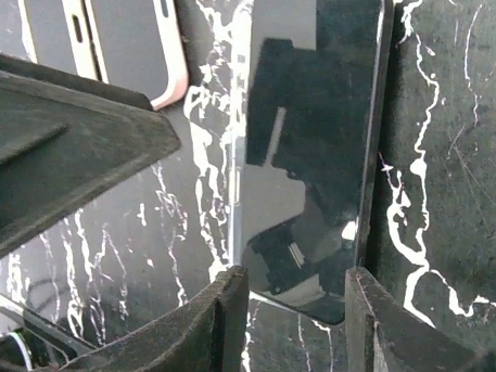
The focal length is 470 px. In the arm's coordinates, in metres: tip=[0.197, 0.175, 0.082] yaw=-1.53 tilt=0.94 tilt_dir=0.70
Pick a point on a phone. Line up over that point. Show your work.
Phone: at (303, 166)
Where the gripper would land: (405, 237)
Error right in the picture ~ -0.041 m
Error up in the picture ~ 0.031 m
Picture right, in the arm's axes = (cos(yaw), sin(yaw)) = (cos(-1.53), sin(-1.53)) = (0.041, -0.999)
Picture up, in the arm's axes = (-sin(yaw), cos(yaw)) = (0.999, 0.041)
Move = error right * picture right + error up * picture up = -0.041 * (0.041, -0.999) + 0.031 * (0.999, 0.041) = (0.029, 0.042) m
Target = tip + move = (0.197, 0.175) + (0.029, 0.042) = (0.226, 0.217) m
Distance to move = sqrt(0.029**2 + 0.042**2) = 0.051 m
Lined up to begin with (within 0.02 m)? 0.051 >= 0.02, so no
